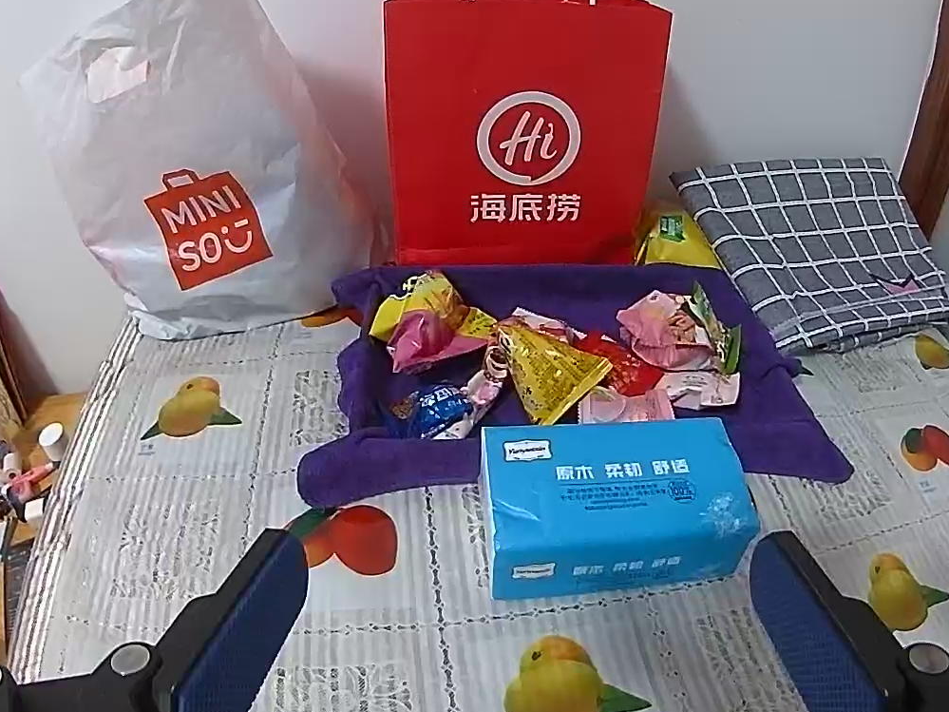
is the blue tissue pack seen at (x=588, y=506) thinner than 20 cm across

Yep.

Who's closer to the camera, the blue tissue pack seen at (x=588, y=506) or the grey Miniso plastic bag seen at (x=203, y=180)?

The blue tissue pack.

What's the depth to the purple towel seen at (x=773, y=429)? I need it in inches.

~15.4 in.

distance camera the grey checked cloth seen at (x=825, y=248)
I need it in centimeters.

~57.8 cm.

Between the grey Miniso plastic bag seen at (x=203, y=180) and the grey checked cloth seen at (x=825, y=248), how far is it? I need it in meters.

~0.610 m.

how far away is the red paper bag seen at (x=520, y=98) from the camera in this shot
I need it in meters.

~0.421 m.

